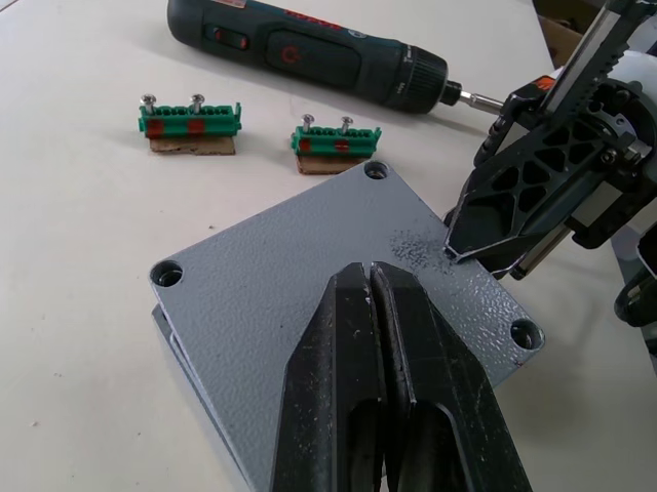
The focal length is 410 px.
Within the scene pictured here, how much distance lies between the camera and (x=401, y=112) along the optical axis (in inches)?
10.73

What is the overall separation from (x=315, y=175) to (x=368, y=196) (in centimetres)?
9.5

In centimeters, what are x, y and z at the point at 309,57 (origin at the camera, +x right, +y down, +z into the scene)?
(-1.2, -11.2, 24.0)

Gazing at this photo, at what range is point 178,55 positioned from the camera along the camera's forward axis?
0.245 metres

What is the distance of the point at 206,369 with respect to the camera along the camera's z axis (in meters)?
0.094

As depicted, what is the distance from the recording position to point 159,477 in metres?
0.125

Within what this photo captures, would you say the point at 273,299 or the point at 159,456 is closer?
the point at 273,299

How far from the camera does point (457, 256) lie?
117 millimetres

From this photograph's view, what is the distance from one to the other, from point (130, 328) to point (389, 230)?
10.2 cm

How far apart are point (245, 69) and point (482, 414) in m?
0.250

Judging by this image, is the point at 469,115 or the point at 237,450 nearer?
the point at 237,450

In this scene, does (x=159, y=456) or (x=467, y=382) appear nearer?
(x=467, y=382)

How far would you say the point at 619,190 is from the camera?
5.22 inches

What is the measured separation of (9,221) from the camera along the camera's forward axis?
160 millimetres

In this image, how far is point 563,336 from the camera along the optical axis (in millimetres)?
200

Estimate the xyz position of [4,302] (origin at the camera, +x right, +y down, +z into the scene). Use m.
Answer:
(-0.116, 0.021, 0.143)

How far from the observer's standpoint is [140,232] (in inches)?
6.82

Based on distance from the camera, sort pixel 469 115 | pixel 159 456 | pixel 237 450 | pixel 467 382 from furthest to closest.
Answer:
pixel 469 115
pixel 159 456
pixel 237 450
pixel 467 382

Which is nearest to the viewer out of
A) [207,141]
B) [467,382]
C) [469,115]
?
[467,382]

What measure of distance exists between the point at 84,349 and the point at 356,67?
20.4 centimetres

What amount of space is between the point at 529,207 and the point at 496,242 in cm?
1.5

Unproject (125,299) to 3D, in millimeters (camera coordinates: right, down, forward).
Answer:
(-78, 21, 155)

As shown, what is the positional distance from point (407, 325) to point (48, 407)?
0.411 ft
